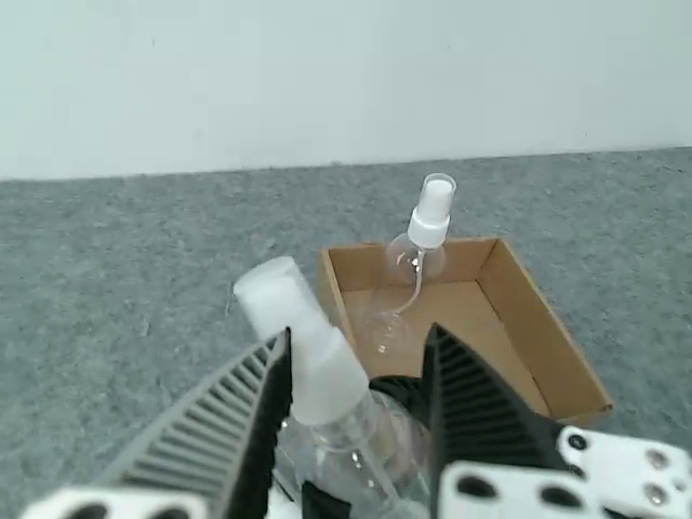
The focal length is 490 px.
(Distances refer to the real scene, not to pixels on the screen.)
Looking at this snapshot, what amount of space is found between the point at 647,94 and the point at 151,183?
52.7 centimetres

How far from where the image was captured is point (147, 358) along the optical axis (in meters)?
0.309

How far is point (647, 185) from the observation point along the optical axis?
510 millimetres

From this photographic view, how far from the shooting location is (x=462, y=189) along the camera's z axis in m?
0.478

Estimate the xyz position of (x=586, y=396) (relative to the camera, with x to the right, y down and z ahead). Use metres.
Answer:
(0.145, 0.080, 0.294)

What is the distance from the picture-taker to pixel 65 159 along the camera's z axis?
1.387 feet

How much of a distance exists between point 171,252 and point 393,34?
264 millimetres

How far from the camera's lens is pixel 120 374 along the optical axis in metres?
0.300

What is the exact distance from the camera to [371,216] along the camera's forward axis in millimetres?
429

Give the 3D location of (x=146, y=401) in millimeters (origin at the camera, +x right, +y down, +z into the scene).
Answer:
(-118, 82, 290)

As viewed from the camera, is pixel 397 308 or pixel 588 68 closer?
pixel 397 308

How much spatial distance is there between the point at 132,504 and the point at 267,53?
0.402 meters

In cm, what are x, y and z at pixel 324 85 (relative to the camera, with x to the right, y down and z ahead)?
(-1.8, -16.2, 44.5)

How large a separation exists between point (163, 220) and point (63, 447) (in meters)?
0.183

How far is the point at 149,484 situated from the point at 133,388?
9.46 inches

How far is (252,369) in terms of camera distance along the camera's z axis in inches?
4.29

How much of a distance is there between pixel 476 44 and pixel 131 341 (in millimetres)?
387

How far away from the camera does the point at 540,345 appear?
1.096ft

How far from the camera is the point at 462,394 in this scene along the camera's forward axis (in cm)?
9.8

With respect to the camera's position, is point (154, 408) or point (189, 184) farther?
point (189, 184)

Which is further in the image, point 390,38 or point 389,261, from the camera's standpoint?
point 390,38
